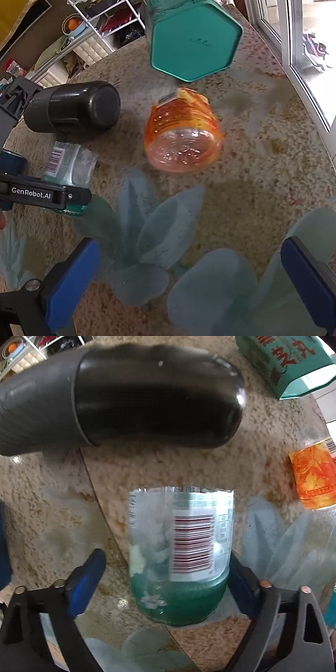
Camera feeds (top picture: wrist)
Along the camera's viewing axis, the orange cut bottle near column 183, row 131 is 6 inches out.
